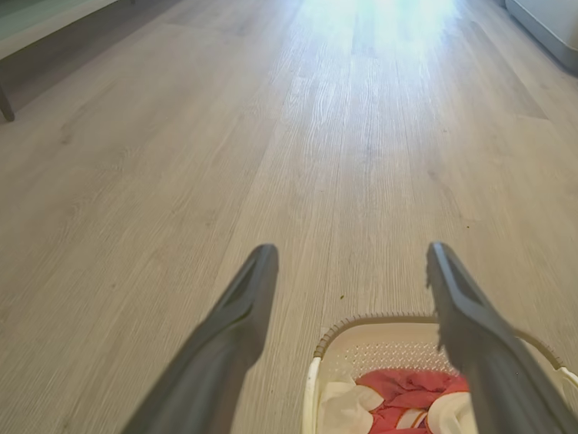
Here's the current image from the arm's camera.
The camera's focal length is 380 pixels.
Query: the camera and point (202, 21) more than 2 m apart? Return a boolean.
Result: false
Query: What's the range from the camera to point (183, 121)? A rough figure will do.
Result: 1.04 m from the camera.
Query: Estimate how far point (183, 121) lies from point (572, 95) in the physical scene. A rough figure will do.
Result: It's about 1.52 m.
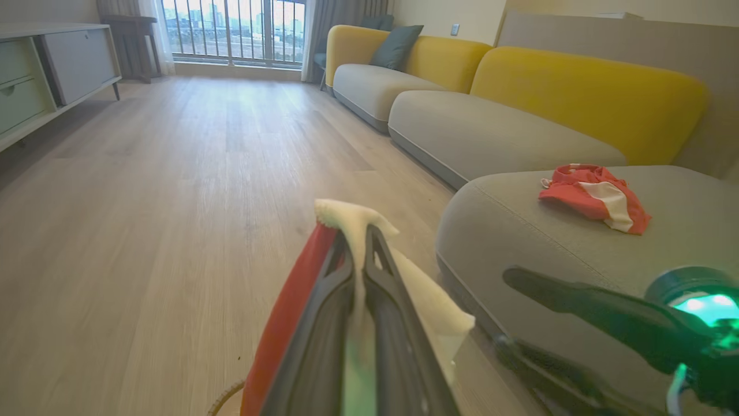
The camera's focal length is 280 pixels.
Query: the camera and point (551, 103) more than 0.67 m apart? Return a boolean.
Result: true
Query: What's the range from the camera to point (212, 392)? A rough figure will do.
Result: 0.53 m from the camera.
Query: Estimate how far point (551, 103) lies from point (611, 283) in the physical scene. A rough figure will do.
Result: It's about 1.41 m.
